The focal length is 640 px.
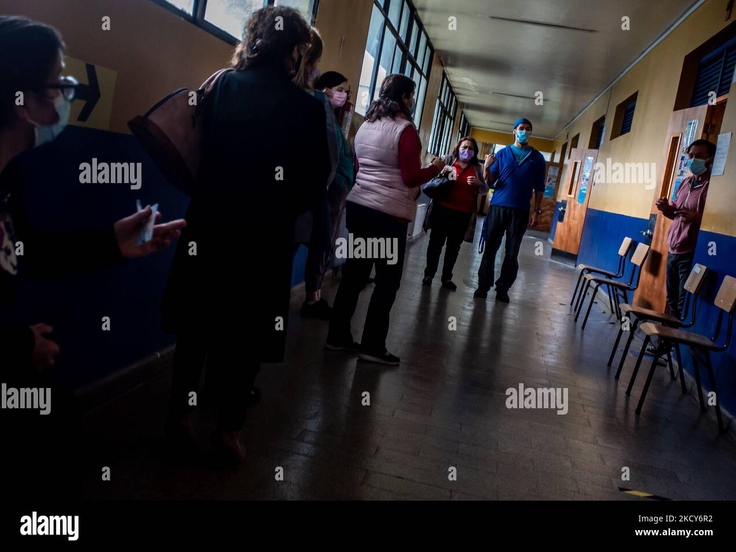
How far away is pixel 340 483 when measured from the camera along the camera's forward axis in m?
2.21

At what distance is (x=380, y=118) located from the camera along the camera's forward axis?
339cm

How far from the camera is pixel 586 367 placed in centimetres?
430

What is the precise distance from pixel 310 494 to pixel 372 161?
188cm

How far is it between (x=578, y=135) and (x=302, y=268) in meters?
11.5

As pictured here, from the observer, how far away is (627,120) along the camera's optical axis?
9821 mm

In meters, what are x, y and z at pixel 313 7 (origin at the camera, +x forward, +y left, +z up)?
(4.32, 0.37, 1.81)

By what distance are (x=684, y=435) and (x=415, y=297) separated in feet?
9.25

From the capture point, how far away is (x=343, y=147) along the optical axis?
364 cm

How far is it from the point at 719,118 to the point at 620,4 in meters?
2.07

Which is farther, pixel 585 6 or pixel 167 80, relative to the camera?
pixel 585 6

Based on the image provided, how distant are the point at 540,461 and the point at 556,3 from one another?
5951 mm

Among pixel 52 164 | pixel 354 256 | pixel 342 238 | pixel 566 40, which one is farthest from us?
pixel 566 40

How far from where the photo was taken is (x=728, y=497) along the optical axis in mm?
2601

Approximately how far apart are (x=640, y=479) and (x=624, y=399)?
1.12m

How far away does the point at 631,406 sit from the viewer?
3.61 m

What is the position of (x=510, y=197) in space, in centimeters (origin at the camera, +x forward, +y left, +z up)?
(601, -134, 74)

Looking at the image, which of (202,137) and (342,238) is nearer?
(202,137)

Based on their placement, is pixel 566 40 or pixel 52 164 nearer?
pixel 52 164

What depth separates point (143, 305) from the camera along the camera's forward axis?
2.86m

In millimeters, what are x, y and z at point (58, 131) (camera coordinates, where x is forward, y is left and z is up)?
(1305, 632, 294)

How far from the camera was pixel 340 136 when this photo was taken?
3.43 m

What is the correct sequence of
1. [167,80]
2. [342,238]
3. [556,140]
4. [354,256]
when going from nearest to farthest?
[167,80] < [354,256] < [342,238] < [556,140]
